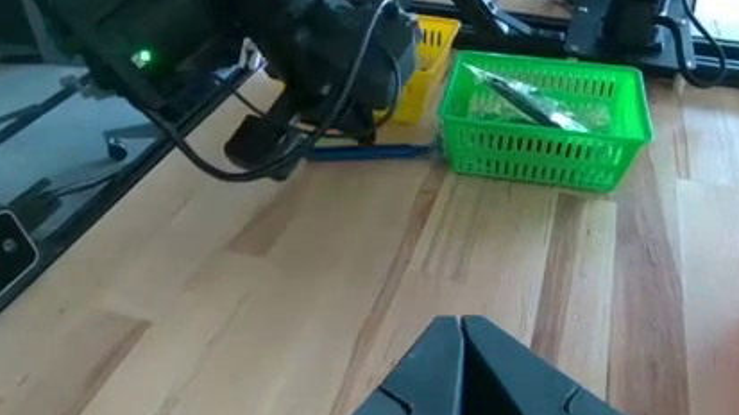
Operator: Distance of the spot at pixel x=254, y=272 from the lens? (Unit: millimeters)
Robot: 387 millimetres
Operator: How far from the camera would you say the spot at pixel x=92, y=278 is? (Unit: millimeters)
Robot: 388 millimetres
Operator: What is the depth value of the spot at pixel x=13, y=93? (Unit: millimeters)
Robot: 2347 millimetres
